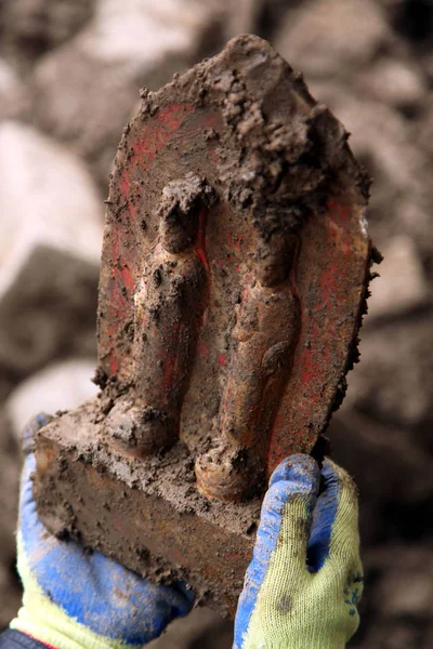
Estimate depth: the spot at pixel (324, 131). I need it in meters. 0.466 meters from the camera.
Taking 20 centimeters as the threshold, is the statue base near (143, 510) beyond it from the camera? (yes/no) Yes
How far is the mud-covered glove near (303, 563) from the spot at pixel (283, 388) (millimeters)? Close to 87 millimeters.
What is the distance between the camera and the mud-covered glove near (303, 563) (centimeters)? Looks like 51.8 centimeters.
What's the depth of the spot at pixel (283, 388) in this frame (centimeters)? It's about 52.1 centimeters away.
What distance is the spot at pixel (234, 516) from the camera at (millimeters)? Around 531 millimeters.
